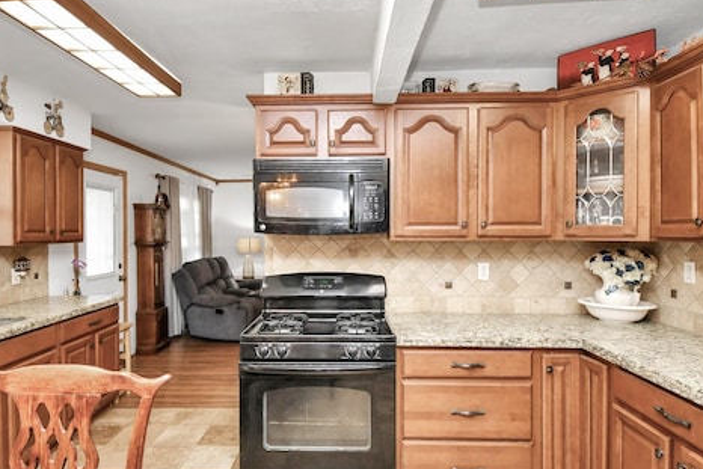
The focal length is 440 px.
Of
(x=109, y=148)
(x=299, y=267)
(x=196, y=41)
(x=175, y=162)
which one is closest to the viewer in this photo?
(x=196, y=41)

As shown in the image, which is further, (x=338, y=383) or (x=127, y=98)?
(x=127, y=98)

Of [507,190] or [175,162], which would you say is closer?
[507,190]

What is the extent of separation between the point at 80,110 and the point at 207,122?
105 centimetres

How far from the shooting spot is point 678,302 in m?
2.34

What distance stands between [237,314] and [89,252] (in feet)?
6.20

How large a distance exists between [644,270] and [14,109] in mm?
3978

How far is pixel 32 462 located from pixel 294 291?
172 centimetres

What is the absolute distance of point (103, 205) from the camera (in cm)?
467

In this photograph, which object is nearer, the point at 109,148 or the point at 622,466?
the point at 622,466

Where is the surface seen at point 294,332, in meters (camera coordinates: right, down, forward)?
(-0.29, 0.50, 2.21)

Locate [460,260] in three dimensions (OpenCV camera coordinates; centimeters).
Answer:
(68, 16, 280)

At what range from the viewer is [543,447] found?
2.15 m

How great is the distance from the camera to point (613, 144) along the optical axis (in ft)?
7.60

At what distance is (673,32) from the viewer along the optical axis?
2373 mm

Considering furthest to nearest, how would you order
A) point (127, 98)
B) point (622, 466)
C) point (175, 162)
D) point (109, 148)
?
point (175, 162)
point (109, 148)
point (127, 98)
point (622, 466)

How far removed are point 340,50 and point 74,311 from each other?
7.75 ft

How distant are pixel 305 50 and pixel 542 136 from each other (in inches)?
55.8

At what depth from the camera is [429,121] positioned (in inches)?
99.9

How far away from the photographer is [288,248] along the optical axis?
282 centimetres

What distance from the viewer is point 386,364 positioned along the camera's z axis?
2106mm

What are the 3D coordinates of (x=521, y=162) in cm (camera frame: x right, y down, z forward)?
(95, -40, 251)

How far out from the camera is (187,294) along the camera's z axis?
5.70 meters
